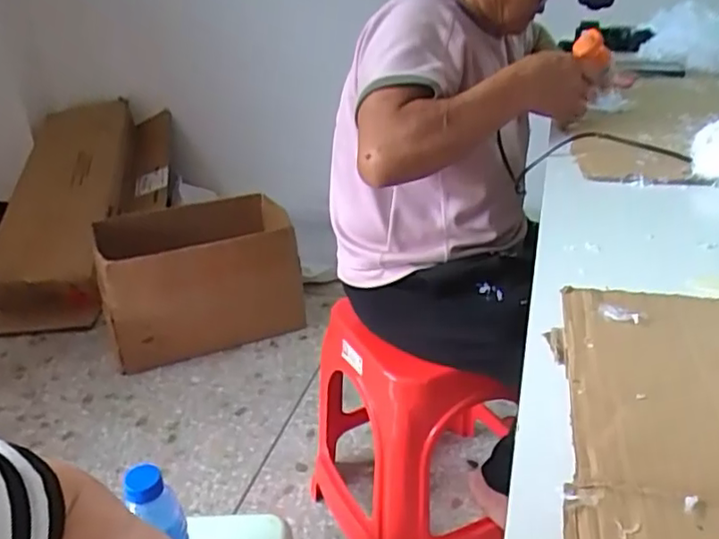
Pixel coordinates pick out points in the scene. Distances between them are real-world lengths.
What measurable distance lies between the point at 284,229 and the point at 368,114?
108.3 cm

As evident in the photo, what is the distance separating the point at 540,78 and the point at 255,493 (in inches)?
39.73

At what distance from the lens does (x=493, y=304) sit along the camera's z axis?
34.20 inches

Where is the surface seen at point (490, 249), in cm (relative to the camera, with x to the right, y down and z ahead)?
(19.3, -3.0, 93.4)

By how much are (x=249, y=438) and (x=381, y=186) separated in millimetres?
916

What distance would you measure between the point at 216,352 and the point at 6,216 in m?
1.236

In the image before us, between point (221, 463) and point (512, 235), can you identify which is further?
point (221, 463)

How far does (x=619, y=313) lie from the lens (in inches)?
16.91

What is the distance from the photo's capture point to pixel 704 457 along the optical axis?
309 mm

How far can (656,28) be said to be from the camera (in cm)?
139.5

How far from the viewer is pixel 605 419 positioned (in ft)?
1.112

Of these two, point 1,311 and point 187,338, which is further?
point 1,311

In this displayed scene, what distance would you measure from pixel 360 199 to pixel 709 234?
1.686 feet

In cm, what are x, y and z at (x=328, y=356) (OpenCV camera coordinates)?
(-5.3, 15.0, 110.5)

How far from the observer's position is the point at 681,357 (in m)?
0.383

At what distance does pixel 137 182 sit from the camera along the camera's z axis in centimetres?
244.4

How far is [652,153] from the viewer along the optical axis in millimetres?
723

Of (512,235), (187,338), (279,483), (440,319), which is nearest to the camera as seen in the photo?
(440,319)

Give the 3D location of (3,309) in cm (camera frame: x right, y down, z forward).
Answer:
(-112.6, 12.6, 207.9)

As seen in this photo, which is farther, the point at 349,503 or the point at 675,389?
the point at 349,503

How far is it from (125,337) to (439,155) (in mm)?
1284

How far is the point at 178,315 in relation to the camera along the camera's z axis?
179.1 centimetres

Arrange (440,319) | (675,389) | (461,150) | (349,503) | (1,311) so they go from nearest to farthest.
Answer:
(675,389) < (461,150) < (440,319) < (349,503) < (1,311)
